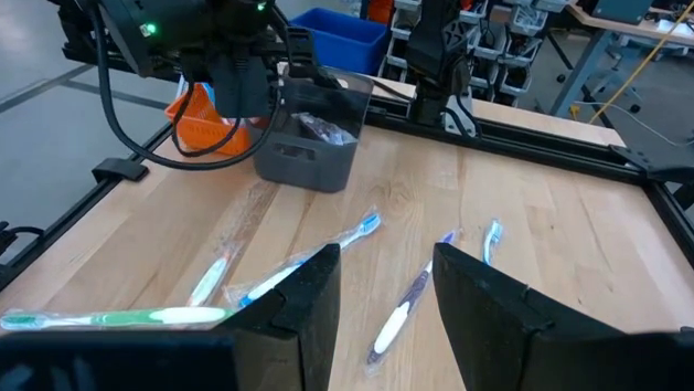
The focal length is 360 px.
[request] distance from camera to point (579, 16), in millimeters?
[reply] about 1709 mm
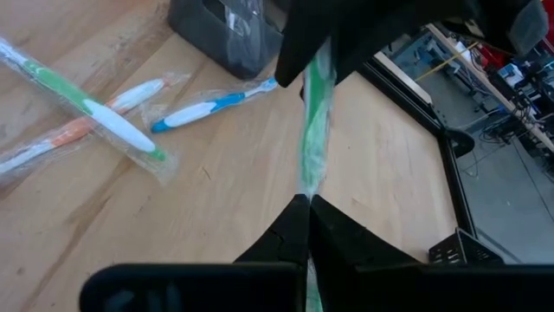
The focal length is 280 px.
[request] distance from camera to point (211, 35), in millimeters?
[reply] about 309 mm
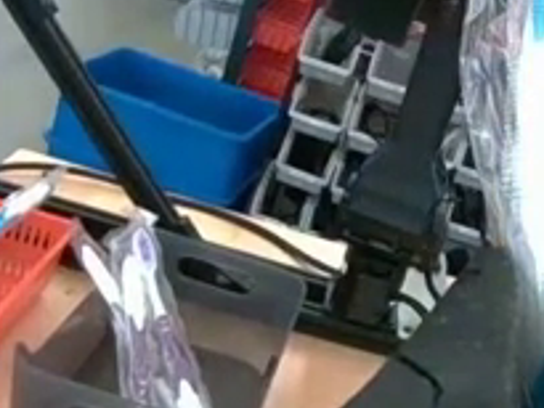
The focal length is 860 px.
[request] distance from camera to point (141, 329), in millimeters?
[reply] about 599 mm
